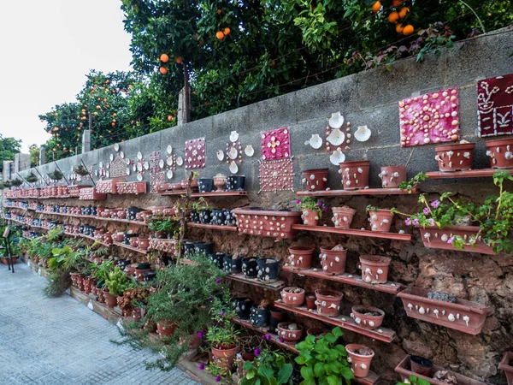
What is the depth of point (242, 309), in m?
2.895
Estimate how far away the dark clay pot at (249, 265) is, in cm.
278.1
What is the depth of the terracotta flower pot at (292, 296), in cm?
244.7
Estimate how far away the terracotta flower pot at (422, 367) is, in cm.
183.5
